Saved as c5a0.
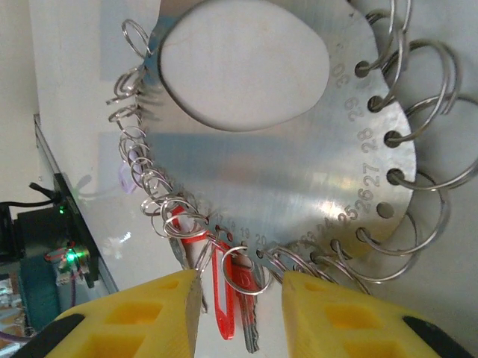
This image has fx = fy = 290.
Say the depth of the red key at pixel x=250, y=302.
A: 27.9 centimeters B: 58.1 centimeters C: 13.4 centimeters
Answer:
C: 13.4 centimeters
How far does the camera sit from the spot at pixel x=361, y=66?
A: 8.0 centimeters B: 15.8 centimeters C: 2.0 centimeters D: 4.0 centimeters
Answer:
A: 8.0 centimeters
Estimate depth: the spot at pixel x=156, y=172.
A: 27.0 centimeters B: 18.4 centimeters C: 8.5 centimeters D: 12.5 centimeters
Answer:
B: 18.4 centimeters
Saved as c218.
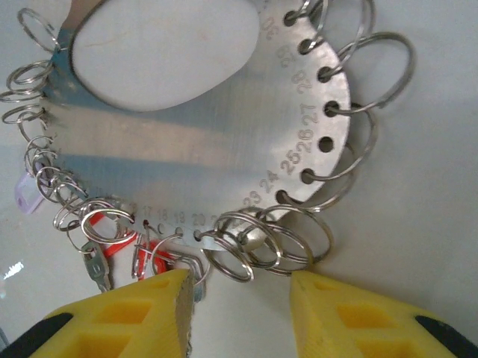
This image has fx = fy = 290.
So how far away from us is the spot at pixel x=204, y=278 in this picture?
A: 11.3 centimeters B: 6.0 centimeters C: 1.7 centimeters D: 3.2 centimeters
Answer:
A: 11.3 centimeters
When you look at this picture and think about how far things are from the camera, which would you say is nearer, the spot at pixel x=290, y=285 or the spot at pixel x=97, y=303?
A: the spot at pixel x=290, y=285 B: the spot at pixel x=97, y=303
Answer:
B: the spot at pixel x=97, y=303
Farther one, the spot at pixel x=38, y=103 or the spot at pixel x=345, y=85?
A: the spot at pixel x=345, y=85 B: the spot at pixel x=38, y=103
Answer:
B: the spot at pixel x=38, y=103
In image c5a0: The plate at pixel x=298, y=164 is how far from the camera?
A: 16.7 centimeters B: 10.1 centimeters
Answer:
B: 10.1 centimeters
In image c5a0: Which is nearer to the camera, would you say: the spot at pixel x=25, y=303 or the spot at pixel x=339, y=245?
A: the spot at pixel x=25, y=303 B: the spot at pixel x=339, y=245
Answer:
B: the spot at pixel x=339, y=245
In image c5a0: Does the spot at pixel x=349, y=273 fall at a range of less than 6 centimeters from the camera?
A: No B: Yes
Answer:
A: No
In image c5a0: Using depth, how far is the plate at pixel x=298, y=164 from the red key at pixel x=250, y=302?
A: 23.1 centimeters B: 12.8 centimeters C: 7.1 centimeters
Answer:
C: 7.1 centimeters
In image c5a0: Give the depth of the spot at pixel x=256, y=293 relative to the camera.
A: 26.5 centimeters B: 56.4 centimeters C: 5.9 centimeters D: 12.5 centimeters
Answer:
D: 12.5 centimeters
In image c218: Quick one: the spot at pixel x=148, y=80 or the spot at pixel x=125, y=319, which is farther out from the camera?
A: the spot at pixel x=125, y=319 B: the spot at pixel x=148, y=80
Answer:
B: the spot at pixel x=148, y=80
